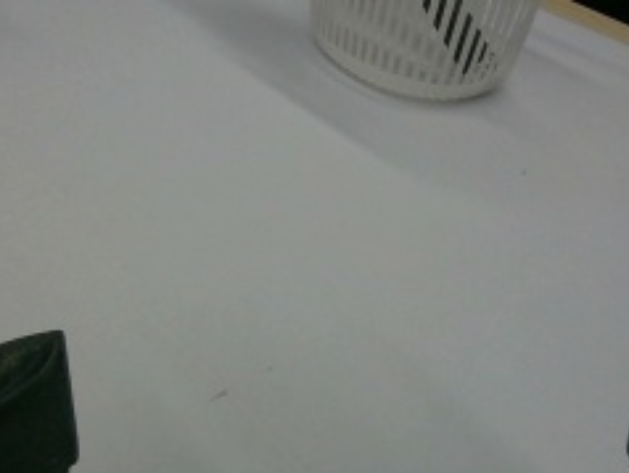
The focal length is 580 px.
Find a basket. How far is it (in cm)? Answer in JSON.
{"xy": [429, 48], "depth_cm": 29.0}
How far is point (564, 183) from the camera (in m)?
0.281
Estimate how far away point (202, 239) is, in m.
0.234
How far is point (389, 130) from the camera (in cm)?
29.7
